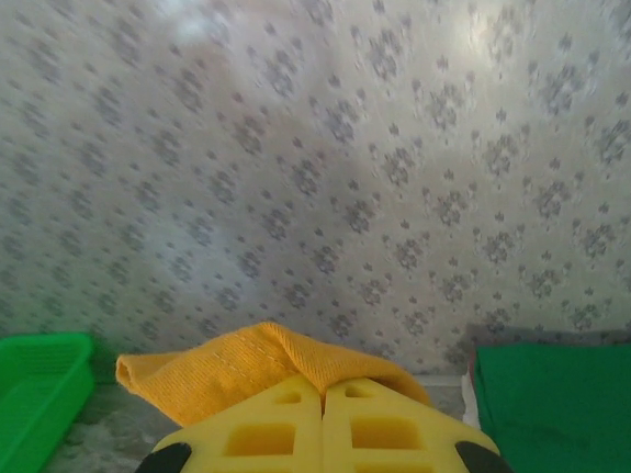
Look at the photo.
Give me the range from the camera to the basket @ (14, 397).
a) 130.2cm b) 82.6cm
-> b)
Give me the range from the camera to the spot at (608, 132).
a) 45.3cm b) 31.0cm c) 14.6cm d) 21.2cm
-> a)
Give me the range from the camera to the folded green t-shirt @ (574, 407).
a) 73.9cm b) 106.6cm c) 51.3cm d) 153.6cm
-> c)
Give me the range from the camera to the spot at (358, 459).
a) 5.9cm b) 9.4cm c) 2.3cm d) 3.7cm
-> a)
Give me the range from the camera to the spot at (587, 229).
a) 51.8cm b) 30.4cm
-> a)
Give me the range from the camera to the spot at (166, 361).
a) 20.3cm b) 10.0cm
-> b)
